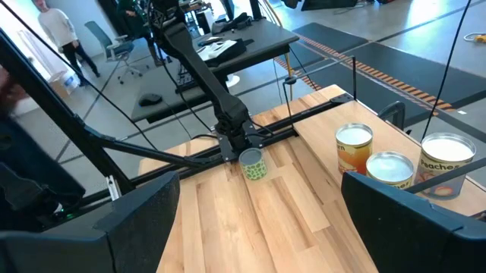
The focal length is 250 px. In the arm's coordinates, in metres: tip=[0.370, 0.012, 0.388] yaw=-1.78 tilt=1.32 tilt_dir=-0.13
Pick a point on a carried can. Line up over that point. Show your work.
Carried can: at (389, 166)
Going straight down, the gripper lands: below the image
Gap right in the image ≈ 0.167 m
Gap up in the image ≈ 0.224 m
Image right, in the arm's axes = (cos(yaw), sin(yaw)) = (cos(-1.78), sin(-1.78)) = (-0.208, -0.978)
Image up, in the arm's axes = (-sin(yaw), cos(yaw)) = (0.978, -0.208)
Move = gap right · image right + gap up · image up = 0.167 · (-0.208, -0.978) + 0.224 · (0.978, -0.208) = (0.184, -0.210) m
New position = tip + move = (0.370, 0.012) + (0.184, -0.210) = (0.554, -0.198) m
Distance to move = √(0.184² + (-0.210)²) = 0.279 m
Lined up before the move (within 0.02 m)? 0.279 ≥ 0.02, so no
